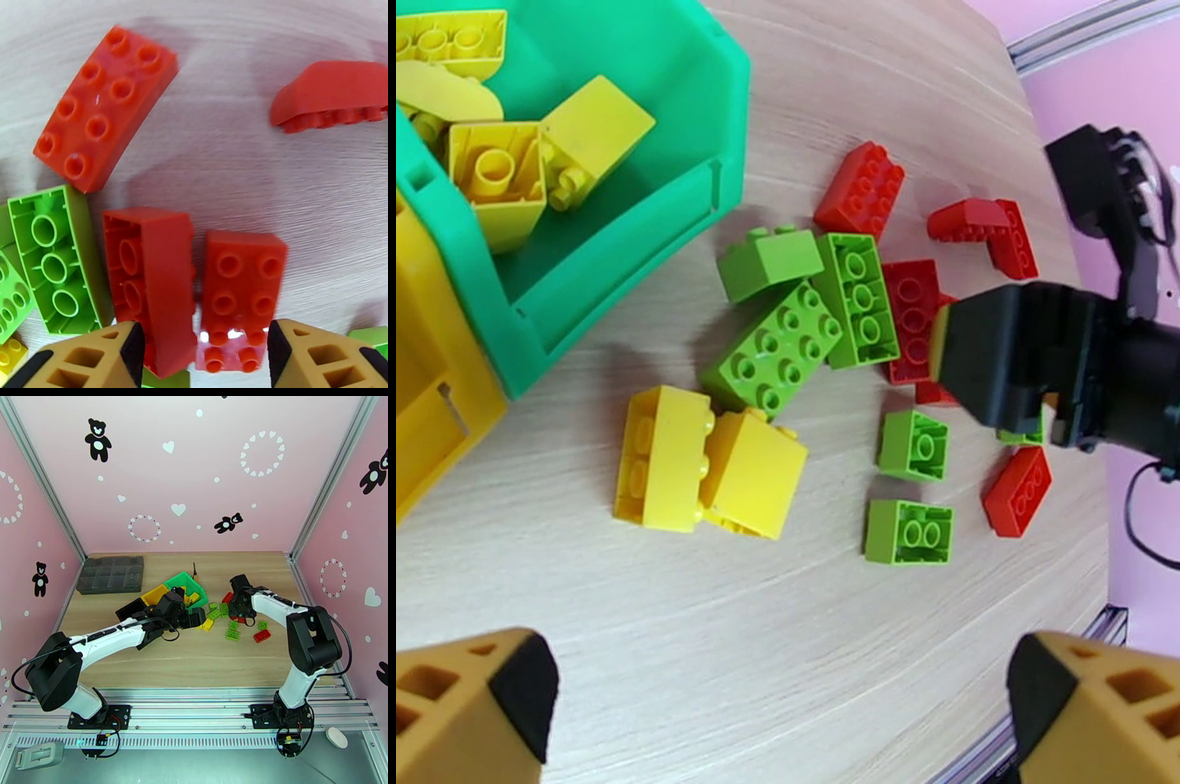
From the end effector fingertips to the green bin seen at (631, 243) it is 13.6 centimetres.
